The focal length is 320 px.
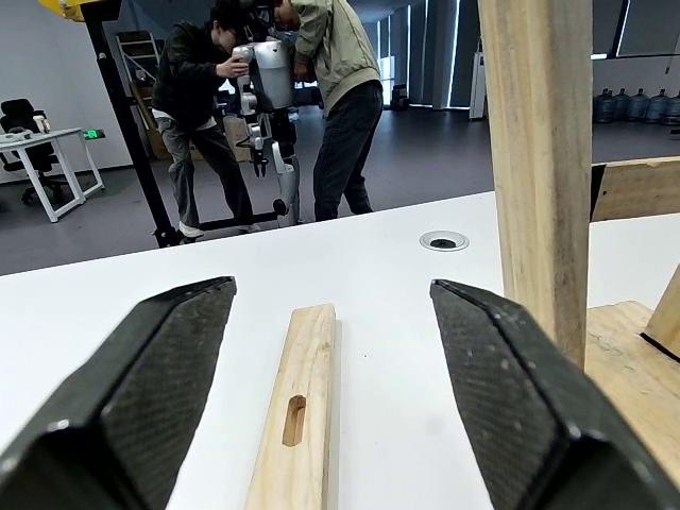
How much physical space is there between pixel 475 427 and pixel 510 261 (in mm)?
105

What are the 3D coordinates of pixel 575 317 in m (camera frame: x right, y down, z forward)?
(0.106, 0.020, 0.145)

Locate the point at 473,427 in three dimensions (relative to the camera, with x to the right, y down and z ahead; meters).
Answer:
(0.030, 0.036, 0.074)

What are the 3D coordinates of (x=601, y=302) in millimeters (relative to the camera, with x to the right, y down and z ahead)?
(227, 26, 280)

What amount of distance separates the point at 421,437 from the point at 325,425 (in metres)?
0.058

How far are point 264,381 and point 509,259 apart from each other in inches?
7.05

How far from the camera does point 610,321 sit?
0.738 feet

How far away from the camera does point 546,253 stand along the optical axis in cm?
13.4

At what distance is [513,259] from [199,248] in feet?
1.312

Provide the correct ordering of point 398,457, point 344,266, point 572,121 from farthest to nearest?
point 344,266, point 398,457, point 572,121

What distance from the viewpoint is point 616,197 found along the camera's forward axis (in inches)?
5.57

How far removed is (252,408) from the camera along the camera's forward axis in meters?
0.213

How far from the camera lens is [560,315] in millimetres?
144

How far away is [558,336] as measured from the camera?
0.149m

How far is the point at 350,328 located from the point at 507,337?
0.717 feet

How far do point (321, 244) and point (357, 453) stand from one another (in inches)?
10.92

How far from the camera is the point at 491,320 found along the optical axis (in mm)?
65

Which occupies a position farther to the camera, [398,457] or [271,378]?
[271,378]

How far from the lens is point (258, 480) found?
15.3 centimetres

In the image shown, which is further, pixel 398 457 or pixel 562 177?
pixel 398 457

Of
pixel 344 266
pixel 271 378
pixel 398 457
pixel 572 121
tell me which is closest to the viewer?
pixel 572 121

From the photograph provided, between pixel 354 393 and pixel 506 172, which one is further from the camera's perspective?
pixel 354 393

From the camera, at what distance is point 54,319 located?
0.321 m
